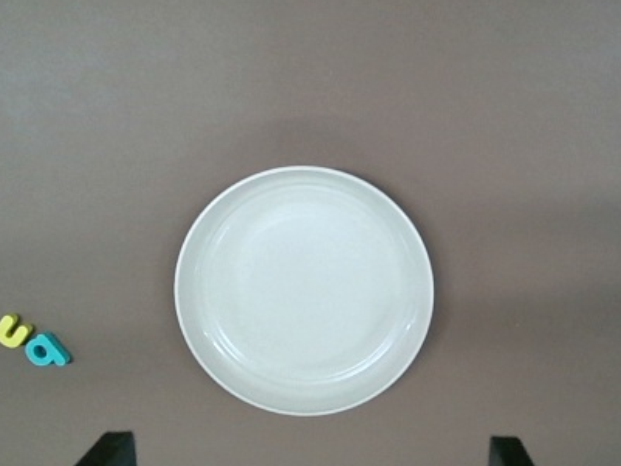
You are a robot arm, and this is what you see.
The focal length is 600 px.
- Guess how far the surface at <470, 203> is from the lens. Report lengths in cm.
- Around 46.3 cm.
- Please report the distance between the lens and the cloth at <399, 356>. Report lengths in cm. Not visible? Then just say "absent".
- absent
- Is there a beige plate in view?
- Yes.
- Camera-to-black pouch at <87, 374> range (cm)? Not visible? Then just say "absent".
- absent
